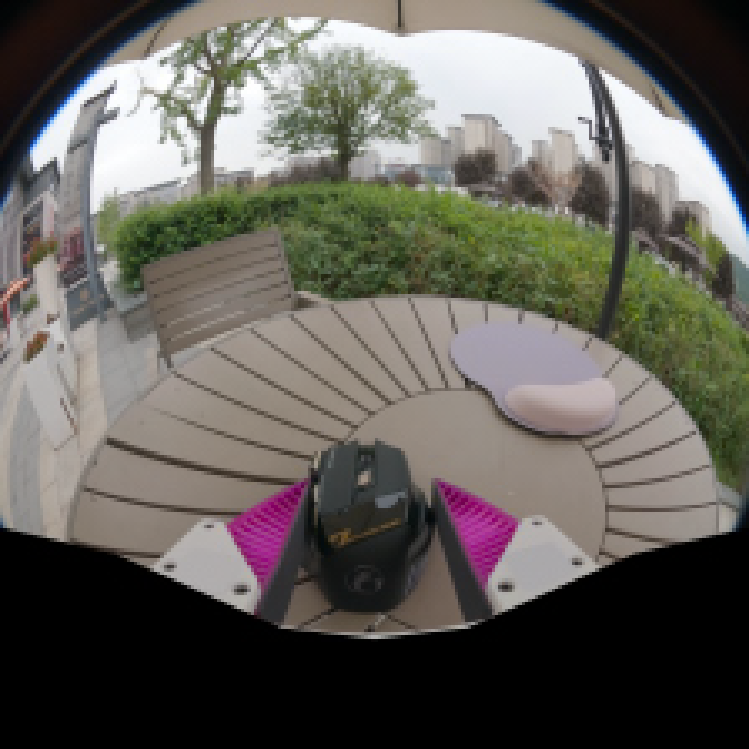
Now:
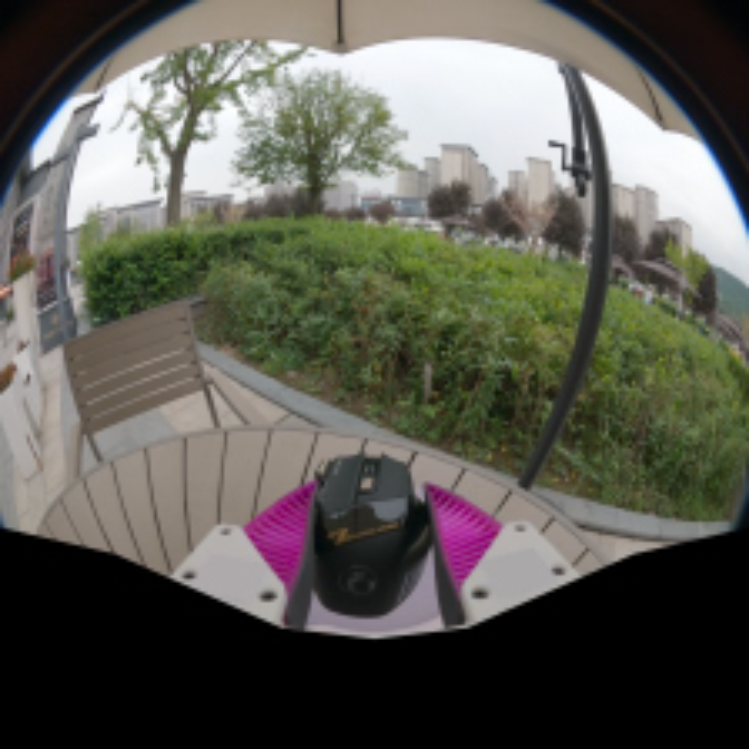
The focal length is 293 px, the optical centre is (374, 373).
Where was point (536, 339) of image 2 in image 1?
[575, 282]
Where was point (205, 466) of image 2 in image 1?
[365, 315]
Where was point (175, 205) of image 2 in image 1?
[208, 176]
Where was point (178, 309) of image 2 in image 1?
[269, 236]
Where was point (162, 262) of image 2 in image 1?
[204, 225]
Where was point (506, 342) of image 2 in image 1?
[550, 284]
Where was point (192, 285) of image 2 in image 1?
hidden
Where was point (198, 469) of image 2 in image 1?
[360, 317]
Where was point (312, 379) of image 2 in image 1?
hidden
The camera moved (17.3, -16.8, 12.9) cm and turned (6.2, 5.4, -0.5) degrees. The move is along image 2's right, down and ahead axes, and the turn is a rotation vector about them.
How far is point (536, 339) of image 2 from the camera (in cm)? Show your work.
In image 1: (575, 282)
Lens distortion: too large to triangulate
Estimated depth ≈ 120.1 cm
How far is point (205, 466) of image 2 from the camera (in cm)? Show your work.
In image 1: (365, 315)
Lens distortion: too large to triangulate
Estimated depth ≈ 33.5 cm
